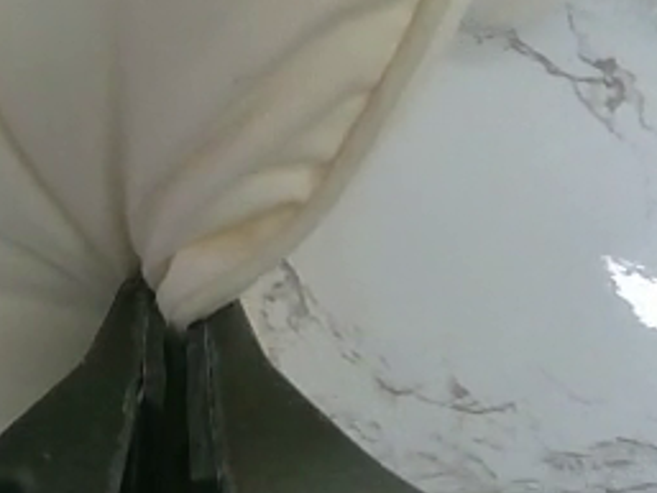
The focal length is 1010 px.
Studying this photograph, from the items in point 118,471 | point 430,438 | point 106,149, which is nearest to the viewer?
point 118,471

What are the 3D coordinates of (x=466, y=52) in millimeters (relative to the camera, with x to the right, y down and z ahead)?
(23, -34, 175)

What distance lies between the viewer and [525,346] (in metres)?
0.19

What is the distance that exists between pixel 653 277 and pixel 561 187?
22 millimetres

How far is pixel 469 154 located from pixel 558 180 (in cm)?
1.6

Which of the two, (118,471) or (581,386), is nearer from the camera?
(118,471)

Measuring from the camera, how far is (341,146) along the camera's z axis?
145 millimetres

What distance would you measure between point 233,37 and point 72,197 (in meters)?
0.04

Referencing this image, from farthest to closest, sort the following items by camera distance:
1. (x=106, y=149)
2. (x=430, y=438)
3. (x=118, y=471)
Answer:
1. (x=430, y=438)
2. (x=106, y=149)
3. (x=118, y=471)

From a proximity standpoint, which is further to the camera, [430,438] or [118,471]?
[430,438]

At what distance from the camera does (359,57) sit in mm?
148

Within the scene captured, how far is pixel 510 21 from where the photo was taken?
171 mm

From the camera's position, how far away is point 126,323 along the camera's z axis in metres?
0.12

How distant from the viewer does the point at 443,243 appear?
0.18m

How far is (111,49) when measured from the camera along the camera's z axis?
16.8 cm

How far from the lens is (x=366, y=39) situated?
14.9 cm

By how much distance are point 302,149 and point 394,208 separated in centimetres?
4.3

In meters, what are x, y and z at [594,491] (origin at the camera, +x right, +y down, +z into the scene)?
(0.047, 0.044, 0.193)

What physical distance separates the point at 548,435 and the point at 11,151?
0.11 m

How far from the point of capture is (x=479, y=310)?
7.35 inches

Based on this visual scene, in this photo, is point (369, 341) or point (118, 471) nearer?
point (118, 471)

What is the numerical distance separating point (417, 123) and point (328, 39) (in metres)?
0.03

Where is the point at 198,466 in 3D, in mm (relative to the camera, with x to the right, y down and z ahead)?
(-11, 18, 86)
